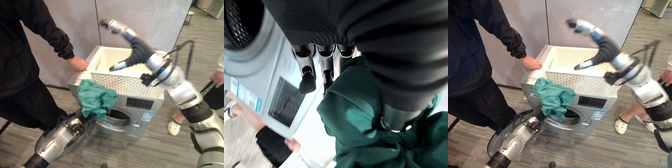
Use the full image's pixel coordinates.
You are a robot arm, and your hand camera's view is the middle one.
> Distance of the surface at (313, 104) from the lens?
12.2 inches
> hey which is further back, the surface at (306, 51) or the surface at (278, 143)
the surface at (278, 143)
> Tell me the distance between the surface at (330, 103) and the surface at (350, 134).
1.2 inches
> How far into the scene is the surface at (346, 132), counting from the camera?
3.7 inches
> How far away from the viewer does the surface at (330, 103) sit?
3.9 inches
> Between the surface at (306, 51) and the surface at (399, 100), how far is it?
4.1 inches
> Estimate the depth separation of the surface at (350, 134) relative to the surface at (399, 100).
1.0 inches
